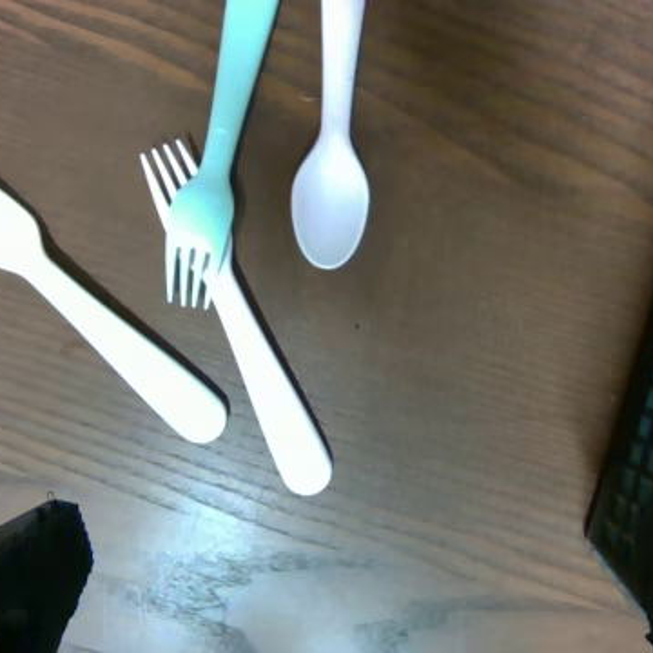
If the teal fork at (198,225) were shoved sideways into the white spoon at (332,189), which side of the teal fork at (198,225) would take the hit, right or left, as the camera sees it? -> right
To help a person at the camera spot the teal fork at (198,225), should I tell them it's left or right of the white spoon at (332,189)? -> left
